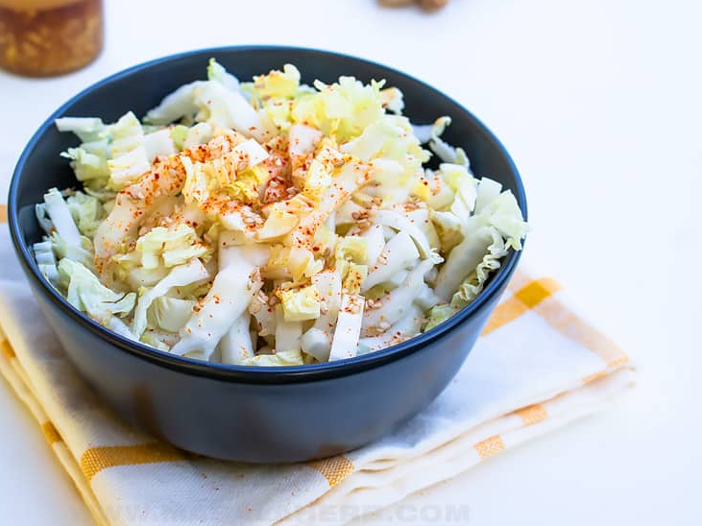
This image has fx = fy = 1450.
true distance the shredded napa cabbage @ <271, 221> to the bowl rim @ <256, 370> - 2.9 in
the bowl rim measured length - 6.5 in
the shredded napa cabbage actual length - 7.2 in
